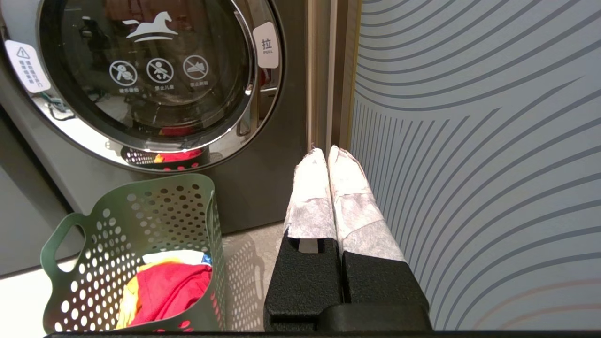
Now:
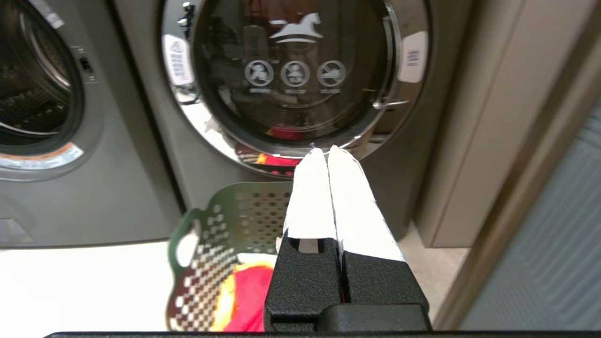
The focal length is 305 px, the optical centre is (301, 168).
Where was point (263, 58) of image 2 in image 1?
[124, 58]
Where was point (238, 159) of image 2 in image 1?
[126, 162]
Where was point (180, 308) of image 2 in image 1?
[67, 312]
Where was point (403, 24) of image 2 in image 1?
[249, 16]
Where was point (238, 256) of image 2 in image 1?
[143, 258]
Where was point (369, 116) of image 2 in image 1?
[243, 103]
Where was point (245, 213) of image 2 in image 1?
[142, 213]
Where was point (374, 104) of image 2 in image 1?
[246, 92]
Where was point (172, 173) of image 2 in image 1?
[57, 187]
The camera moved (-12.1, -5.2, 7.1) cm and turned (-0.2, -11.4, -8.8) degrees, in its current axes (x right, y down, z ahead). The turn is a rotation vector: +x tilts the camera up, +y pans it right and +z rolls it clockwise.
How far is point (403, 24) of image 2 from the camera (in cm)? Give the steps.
In image 1: (249, 16)
Lens distortion: small
Without the rotation = (249, 16) rotated by (0.2, 11.4, 8.8) degrees = (334, 14)
Shift in x = 334 - 403 = -69 px
Pixels from centre = 334 - 301 = 33 px
Depth = (focal length * move right - pixels from centre * move ahead) / shift = (305 * (-12.1) - 33 * 7.1) / (-69) = (-3690.5 - 234.3) / (-69) = -3924.8 / (-69) = 56.9 cm
